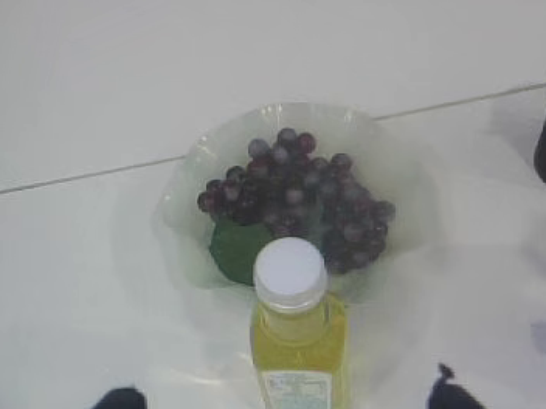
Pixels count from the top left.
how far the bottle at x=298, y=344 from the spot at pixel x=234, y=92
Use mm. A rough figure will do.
388 millimetres

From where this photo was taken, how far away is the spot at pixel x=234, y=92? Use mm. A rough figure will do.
782 millimetres

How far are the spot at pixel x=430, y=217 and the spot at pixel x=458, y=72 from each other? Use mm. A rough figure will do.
195 millimetres

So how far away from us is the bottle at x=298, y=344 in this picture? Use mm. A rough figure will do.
454 millimetres

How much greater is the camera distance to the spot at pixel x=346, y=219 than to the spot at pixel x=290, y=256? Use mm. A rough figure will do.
202 millimetres

